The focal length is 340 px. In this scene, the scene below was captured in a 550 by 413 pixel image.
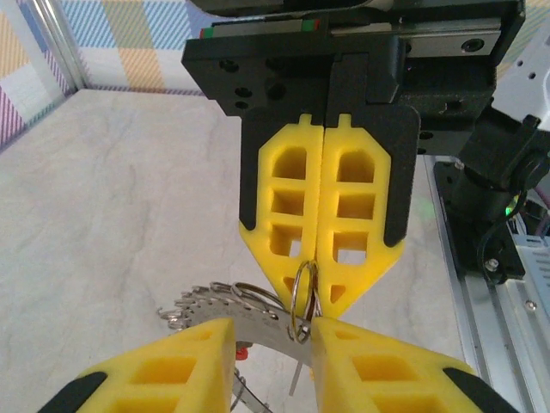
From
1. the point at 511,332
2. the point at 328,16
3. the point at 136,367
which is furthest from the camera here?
the point at 511,332

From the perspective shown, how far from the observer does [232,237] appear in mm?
428

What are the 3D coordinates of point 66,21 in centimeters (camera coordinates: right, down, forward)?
(-42.3, -38.6, 69.4)

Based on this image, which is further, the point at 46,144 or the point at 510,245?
the point at 46,144

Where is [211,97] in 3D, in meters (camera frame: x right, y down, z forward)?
(-0.022, -0.042, 0.129)

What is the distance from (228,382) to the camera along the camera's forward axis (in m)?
0.083

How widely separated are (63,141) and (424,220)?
0.609 m

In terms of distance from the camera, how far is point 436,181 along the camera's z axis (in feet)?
1.590

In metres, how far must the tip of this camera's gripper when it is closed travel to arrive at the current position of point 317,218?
0.036

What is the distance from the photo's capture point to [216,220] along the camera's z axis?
0.450 metres

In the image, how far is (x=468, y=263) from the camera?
37.9 centimetres

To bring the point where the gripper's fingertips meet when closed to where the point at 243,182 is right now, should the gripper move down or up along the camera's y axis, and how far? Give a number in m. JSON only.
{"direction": "up", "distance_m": 0.043}

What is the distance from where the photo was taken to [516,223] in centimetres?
42.8

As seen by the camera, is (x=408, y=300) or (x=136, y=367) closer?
(x=136, y=367)

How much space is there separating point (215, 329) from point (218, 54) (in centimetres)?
8.2

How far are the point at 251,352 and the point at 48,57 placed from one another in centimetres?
74.6

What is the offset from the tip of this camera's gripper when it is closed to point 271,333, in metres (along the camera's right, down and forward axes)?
(0.000, 0.008, 0.022)

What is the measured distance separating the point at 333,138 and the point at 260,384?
27.5cm

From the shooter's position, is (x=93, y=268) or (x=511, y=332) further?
(x=93, y=268)

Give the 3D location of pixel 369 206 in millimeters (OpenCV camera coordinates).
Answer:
(30, 0, 100)

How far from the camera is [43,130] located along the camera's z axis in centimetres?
62.8

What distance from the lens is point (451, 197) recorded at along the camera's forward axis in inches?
17.39

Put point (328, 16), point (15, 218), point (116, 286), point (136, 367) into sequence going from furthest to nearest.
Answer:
point (15, 218) > point (116, 286) > point (328, 16) > point (136, 367)

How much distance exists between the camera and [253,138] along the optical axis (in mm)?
105

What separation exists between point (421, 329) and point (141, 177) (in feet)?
1.406

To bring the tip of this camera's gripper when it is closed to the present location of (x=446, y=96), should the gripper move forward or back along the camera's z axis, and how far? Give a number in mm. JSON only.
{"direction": "forward", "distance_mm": 21}

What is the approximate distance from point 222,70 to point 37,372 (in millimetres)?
354
